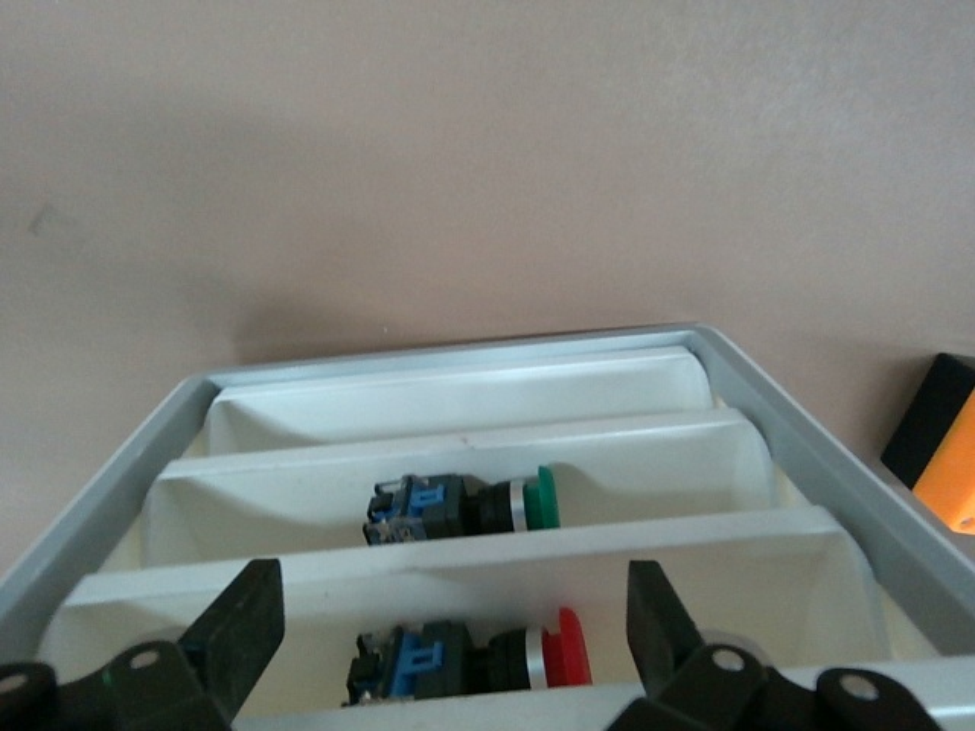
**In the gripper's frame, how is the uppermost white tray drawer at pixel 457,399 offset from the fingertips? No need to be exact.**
8 millimeters to the left, 35 millimeters up, 149 millimeters forward

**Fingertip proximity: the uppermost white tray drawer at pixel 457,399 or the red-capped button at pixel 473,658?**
the red-capped button

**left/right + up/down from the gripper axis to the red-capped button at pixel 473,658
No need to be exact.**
4 millimeters to the right, 33 millimeters down

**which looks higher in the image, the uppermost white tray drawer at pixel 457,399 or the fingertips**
the uppermost white tray drawer at pixel 457,399

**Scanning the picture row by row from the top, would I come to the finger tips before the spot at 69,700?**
yes

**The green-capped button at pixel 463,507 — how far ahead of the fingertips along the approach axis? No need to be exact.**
76 millimeters

